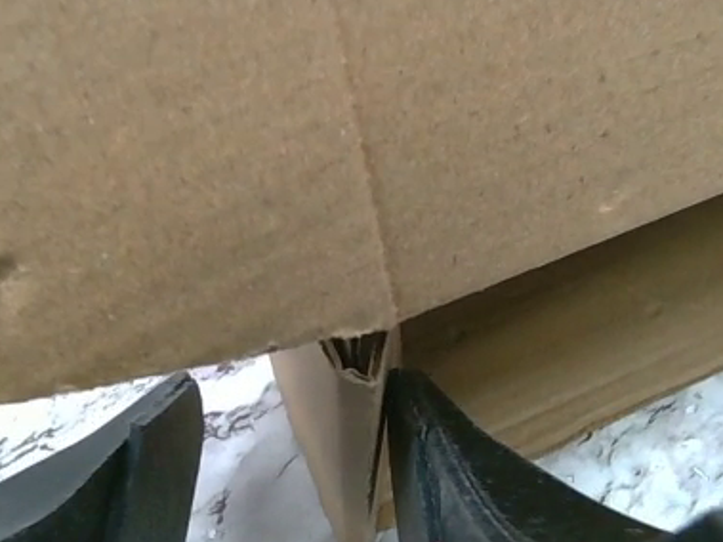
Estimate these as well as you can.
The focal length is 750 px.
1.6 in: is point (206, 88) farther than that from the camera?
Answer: yes
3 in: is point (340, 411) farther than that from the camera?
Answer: yes
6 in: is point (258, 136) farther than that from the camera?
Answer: no
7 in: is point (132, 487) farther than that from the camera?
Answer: no
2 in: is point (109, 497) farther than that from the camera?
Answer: yes
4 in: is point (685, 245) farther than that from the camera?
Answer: yes
